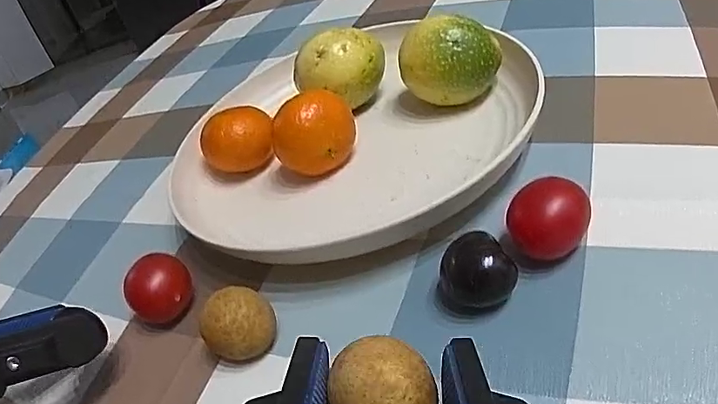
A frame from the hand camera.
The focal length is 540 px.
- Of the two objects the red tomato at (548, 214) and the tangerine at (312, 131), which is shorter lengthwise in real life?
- the red tomato
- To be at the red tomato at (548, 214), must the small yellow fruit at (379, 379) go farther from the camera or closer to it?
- farther
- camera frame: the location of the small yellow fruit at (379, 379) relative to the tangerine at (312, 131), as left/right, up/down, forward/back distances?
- 3.3 cm right / 7.7 cm down / 13.2 cm back
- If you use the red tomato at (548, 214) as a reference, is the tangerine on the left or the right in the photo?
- left
